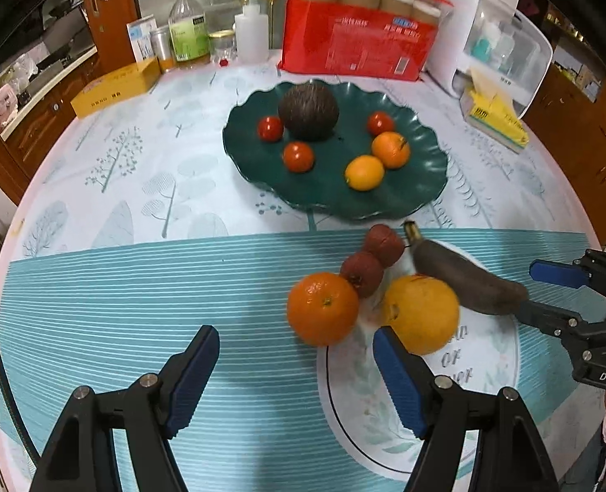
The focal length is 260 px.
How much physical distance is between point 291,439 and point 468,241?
0.24m

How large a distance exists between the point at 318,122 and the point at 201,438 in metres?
0.28

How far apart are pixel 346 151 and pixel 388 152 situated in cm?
4.7

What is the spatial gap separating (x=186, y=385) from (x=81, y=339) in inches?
6.59

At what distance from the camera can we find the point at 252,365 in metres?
0.15

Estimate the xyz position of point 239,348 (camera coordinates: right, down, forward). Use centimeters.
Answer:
(-4.3, 6.9, 15.8)

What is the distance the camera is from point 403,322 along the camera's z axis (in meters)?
0.14

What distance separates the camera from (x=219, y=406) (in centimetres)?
13.7

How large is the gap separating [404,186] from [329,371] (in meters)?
0.18

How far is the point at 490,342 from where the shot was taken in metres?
0.17

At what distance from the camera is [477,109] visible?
0.32 m

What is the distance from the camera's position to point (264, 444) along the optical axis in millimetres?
127

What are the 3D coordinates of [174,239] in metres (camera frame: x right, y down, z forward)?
(-0.108, -0.007, 0.196)

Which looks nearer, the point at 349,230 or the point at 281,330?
the point at 281,330

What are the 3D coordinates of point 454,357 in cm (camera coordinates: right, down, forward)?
(12.2, 8.6, 16.3)

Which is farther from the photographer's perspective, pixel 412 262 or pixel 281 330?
pixel 412 262

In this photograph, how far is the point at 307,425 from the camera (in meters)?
0.14

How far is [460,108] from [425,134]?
0.25 meters

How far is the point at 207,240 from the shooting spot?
0.20 meters

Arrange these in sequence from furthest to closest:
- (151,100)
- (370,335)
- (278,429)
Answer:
(151,100) > (370,335) > (278,429)

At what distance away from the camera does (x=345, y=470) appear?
0.391 feet

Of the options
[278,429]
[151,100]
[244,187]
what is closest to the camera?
[278,429]

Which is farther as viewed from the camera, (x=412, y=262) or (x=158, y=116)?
(x=158, y=116)
